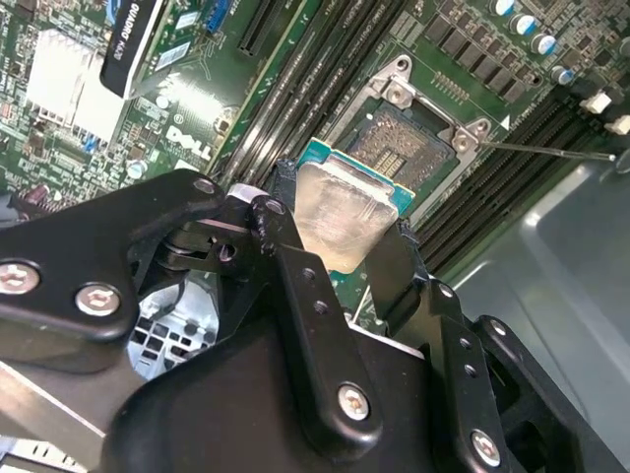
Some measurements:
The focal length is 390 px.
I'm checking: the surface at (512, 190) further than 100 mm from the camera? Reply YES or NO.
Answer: YES
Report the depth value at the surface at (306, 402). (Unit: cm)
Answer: The surface at (306, 402) sits about 6 cm away.
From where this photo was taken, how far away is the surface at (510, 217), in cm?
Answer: 24 cm.
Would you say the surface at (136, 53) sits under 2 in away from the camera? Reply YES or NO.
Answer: NO
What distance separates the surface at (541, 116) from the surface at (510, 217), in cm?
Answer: Looks like 6 cm.
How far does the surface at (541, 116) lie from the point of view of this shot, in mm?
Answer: About 202 mm from the camera.
